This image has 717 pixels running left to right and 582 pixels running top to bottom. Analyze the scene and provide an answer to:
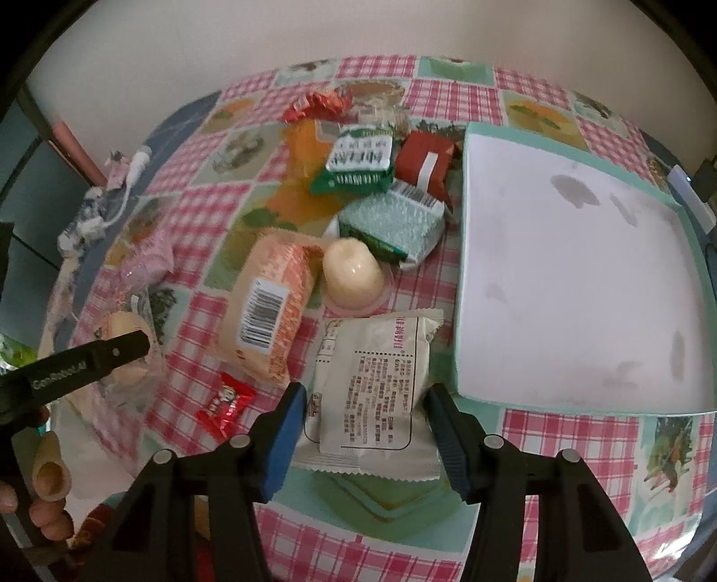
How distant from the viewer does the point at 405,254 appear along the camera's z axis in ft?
0.508

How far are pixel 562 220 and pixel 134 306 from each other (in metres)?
0.348

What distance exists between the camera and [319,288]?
0.594 feet

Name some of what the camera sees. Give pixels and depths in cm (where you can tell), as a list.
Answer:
- red packet (425, 161): 17.8 cm
- jelly cup (351, 273): 14.7 cm
- orange-patterned packet (269, 308): 14.6 cm
- small red candy (226, 403): 14.5 cm
- bun (123, 324)
- cream snack packet (372, 381): 10.5 cm

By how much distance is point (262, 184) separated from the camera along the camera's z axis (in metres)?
0.235

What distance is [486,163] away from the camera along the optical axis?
7.78 inches

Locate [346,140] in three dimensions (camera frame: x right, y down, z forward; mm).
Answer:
(-12, -120, 161)

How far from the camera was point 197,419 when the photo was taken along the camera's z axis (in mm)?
156

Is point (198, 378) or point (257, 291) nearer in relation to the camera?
point (257, 291)

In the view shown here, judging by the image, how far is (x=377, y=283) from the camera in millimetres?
162

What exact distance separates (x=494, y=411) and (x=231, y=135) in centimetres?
43.3

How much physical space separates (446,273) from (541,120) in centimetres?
27.6

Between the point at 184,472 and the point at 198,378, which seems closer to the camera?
the point at 184,472

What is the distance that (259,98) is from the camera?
327mm

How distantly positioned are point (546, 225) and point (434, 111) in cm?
18.9

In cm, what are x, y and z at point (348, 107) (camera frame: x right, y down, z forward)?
(-1.6, -21.8, 22.8)

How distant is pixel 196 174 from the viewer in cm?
27.5
